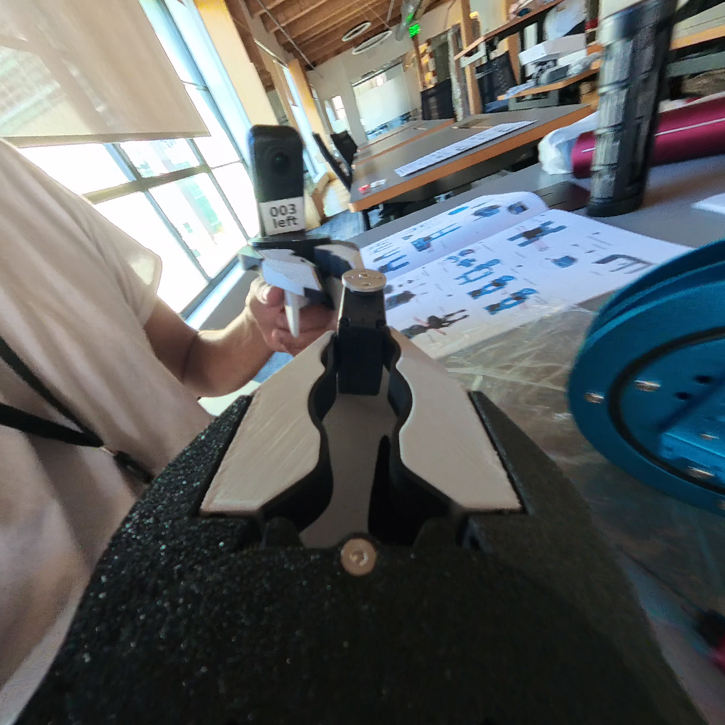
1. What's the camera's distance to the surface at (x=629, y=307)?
I'd estimate 0.116 m.
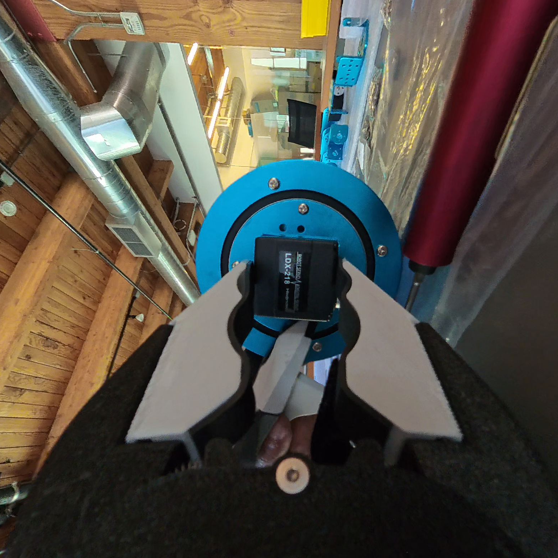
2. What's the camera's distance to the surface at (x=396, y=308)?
I'd estimate 0.097 m.
